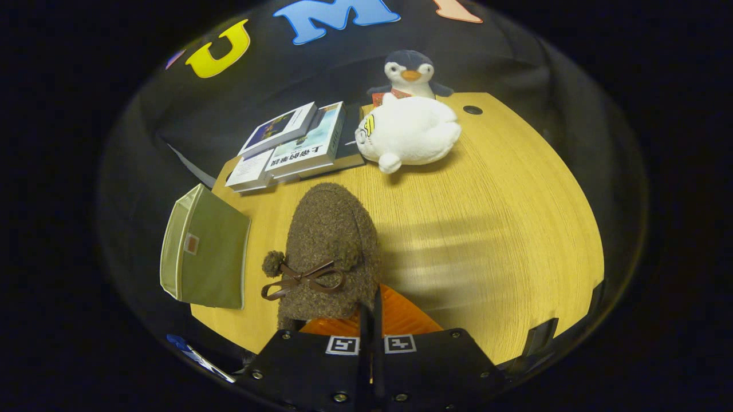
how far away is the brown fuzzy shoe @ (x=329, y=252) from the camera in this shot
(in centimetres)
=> Roughly 11.6 cm.
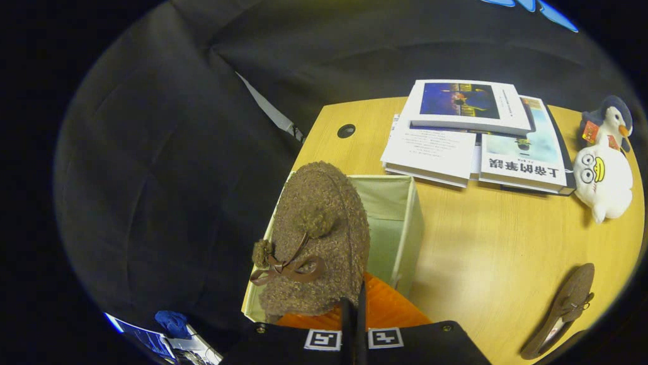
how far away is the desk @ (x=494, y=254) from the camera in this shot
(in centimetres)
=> Roughly 23.6 cm.
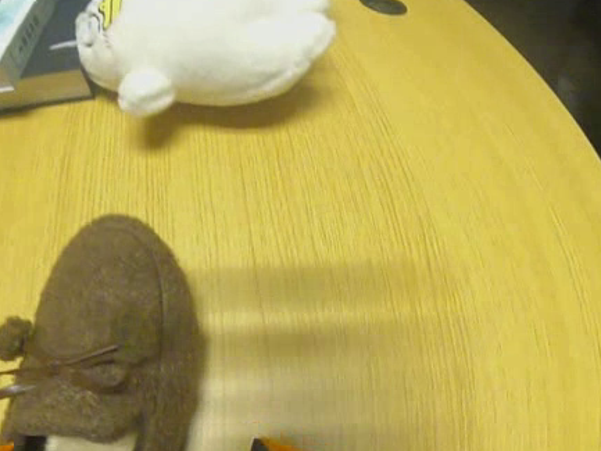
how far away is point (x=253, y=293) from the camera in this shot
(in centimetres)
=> Roughly 25.3 cm.
